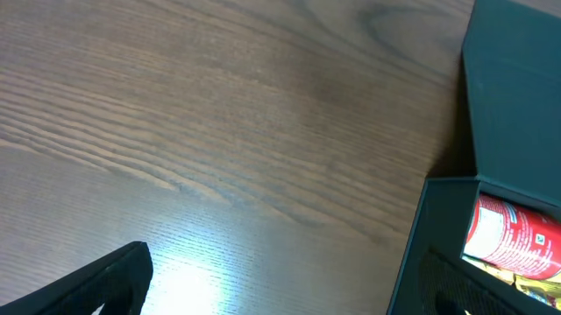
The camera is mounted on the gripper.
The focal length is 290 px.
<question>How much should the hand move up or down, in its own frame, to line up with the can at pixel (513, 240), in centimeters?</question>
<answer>10.8 centimeters down</answer>
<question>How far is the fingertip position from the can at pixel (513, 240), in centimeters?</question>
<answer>~26.8 centimeters</answer>
